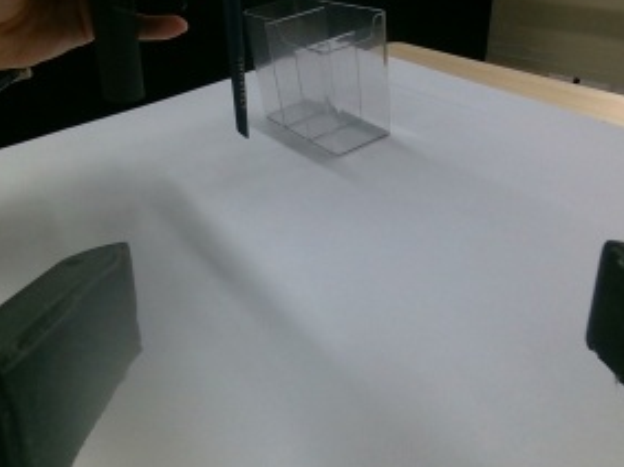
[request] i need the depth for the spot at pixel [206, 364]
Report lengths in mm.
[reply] 236 mm
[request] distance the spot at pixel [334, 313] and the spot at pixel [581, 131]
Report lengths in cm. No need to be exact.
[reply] 25 cm
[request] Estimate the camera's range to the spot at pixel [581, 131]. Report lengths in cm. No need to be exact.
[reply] 36 cm
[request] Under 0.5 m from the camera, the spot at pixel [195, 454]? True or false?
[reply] True
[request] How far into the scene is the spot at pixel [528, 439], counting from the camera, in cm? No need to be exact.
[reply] 18 cm
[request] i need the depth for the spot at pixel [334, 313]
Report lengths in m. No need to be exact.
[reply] 0.25 m
